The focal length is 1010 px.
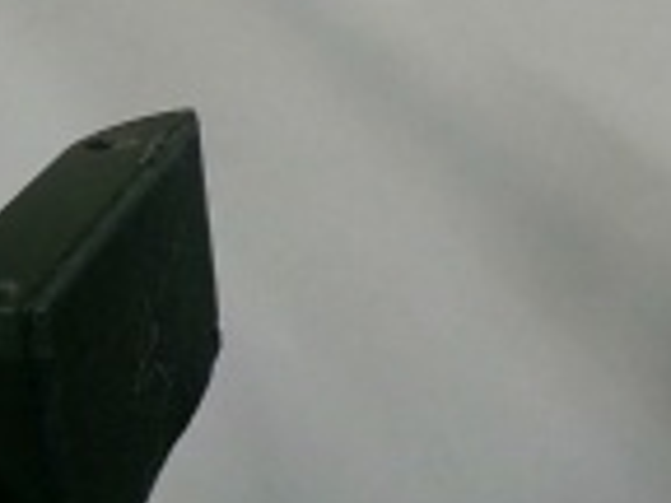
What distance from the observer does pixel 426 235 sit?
0.150 metres

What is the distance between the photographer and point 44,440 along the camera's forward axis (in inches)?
2.92

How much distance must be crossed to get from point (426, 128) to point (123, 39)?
68mm

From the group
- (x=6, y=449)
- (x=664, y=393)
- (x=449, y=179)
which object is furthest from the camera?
(x=449, y=179)

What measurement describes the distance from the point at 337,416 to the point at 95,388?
70 mm

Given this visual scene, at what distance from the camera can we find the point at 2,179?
0.634 feet

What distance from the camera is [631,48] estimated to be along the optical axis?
0.147m

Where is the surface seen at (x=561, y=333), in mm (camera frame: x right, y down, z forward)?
(31, 11, 136)

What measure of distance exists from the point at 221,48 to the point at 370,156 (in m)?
0.040

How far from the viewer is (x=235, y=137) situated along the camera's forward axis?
0.569 ft

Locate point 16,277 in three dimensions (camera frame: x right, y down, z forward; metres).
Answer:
(-0.022, 0.002, 0.075)

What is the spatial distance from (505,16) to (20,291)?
0.349 ft

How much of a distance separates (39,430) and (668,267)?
8.8 cm

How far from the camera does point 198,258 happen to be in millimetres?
99

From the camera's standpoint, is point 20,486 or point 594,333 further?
point 594,333

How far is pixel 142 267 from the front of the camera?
8.7 cm

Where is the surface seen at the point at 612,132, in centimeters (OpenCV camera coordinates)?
(4.1, -1.7, 14.3)

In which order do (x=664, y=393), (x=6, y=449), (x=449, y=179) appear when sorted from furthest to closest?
1. (x=449, y=179)
2. (x=664, y=393)
3. (x=6, y=449)

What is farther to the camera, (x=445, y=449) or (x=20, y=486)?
(x=445, y=449)

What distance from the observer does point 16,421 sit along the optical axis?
0.074 m

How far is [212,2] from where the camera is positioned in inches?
7.40

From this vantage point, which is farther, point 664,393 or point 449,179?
point 449,179

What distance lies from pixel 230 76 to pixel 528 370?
0.078 metres
